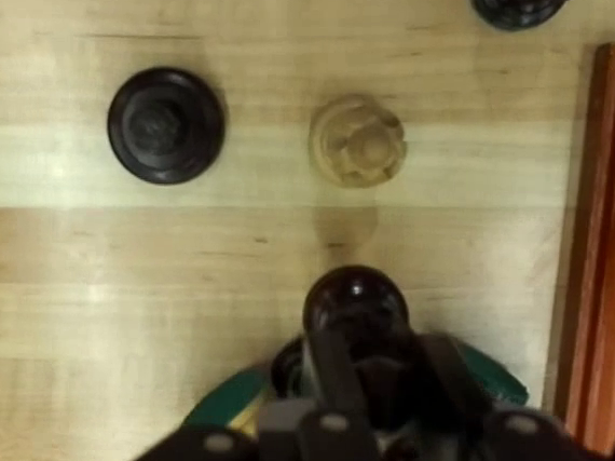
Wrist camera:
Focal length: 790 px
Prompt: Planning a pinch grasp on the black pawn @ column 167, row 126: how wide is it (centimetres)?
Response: Around 3.6 cm

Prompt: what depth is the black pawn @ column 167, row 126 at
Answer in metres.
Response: Around 0.238 m

